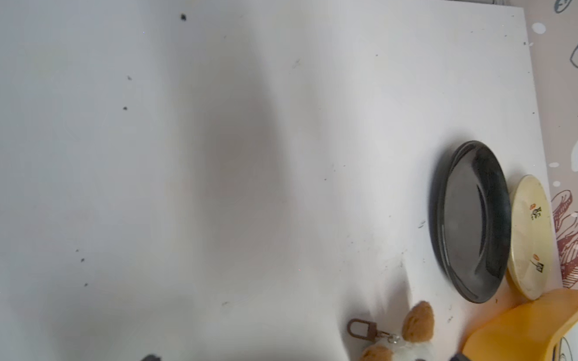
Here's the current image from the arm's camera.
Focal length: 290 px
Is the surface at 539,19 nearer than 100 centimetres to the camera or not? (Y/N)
Y
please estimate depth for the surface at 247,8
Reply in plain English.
I'd estimate 17.5 centimetres.
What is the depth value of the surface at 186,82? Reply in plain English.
Roughly 15.2 centimetres from the viewpoint.
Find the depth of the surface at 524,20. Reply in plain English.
Roughly 45.0 centimetres.
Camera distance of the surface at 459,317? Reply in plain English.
About 28.0 centimetres.
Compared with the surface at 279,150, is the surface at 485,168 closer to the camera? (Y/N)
N
